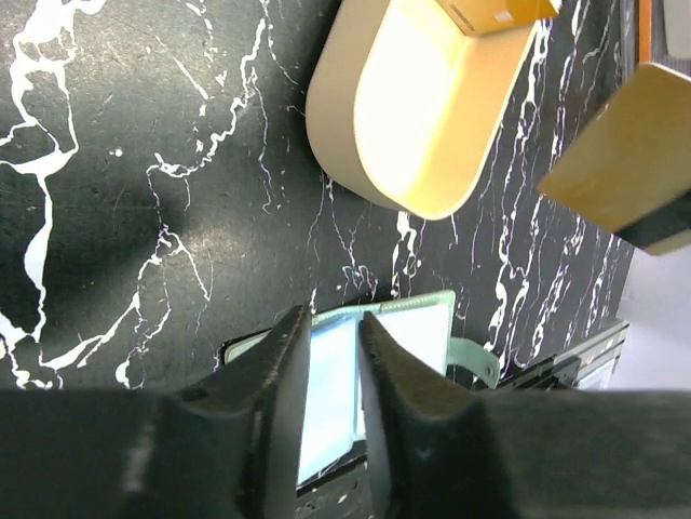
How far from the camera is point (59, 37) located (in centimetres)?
13.8

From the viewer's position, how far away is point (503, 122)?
317 mm

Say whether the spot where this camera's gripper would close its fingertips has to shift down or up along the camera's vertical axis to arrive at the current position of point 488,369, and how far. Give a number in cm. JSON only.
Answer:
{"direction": "down", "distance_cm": 6.5}

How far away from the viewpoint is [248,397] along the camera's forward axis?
0.072 m

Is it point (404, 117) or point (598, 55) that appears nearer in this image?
point (404, 117)

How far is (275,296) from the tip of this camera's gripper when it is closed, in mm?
80

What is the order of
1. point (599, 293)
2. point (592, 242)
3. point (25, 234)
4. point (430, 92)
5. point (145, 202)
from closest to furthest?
point (25, 234)
point (145, 202)
point (430, 92)
point (592, 242)
point (599, 293)

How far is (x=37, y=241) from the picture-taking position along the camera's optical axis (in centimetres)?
14.9

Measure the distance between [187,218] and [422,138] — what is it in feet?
0.507

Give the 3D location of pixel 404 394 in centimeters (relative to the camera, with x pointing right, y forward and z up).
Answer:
(1.2, 7.5, -2.3)

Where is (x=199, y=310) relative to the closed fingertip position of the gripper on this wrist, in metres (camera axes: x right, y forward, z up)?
(-0.063, 0.048, -0.004)

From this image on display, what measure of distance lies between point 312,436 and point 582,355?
0.498 meters

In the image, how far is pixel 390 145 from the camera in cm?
24.6

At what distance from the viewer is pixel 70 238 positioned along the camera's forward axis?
155 millimetres

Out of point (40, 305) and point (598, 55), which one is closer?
point (40, 305)

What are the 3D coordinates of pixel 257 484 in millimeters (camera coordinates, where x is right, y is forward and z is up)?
(-13, 68, -36)

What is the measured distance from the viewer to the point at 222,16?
0.555 feet

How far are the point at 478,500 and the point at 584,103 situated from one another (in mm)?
452

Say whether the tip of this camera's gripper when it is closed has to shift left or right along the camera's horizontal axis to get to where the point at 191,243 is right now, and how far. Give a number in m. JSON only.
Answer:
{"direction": "left", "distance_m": 0.063}

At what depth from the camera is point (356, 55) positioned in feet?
0.565

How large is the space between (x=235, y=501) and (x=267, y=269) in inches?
6.14

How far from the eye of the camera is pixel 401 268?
0.284 m

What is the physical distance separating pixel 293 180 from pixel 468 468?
0.604ft

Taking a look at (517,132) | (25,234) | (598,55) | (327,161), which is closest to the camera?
(25,234)

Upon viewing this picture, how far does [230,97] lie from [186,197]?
1.83 inches

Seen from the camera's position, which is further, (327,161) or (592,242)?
(592,242)

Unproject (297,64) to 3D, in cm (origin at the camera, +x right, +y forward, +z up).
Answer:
(-1.9, 19.6, 9.2)
